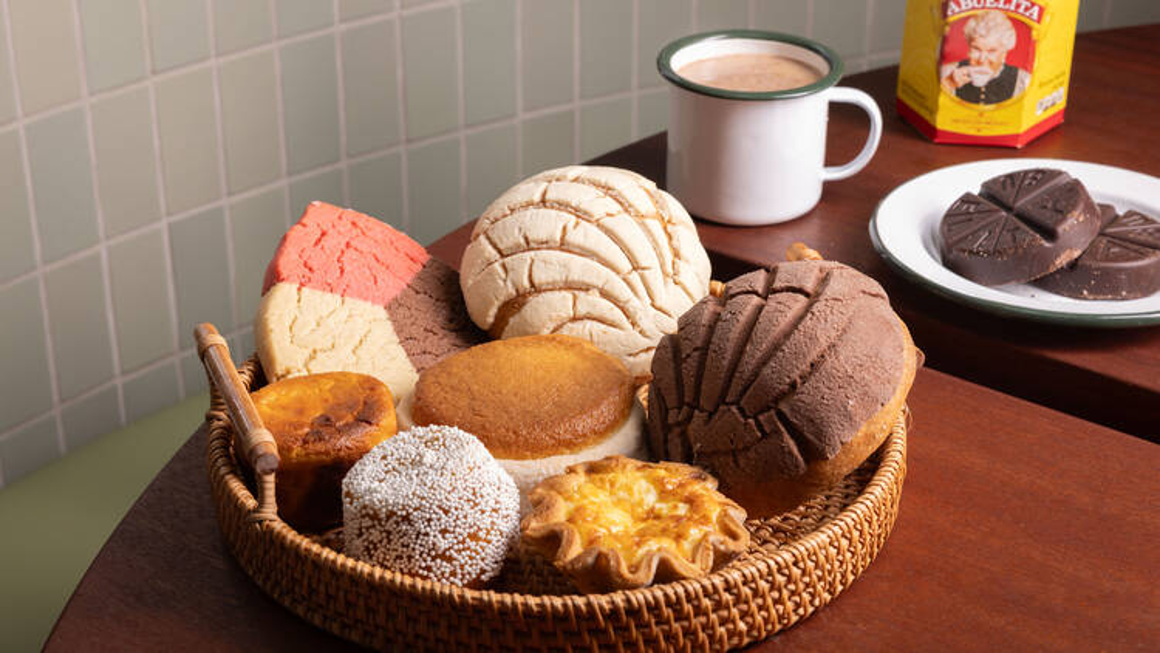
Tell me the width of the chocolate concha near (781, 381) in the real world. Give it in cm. 10.7 cm.
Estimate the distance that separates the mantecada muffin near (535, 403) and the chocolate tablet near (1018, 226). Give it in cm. 29.3 cm.
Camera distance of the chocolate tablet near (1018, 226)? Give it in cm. 90.6 cm.
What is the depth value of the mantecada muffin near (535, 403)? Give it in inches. 29.1 in.
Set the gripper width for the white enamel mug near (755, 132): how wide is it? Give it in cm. 9.9 cm.
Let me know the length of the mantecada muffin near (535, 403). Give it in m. 0.090 m.
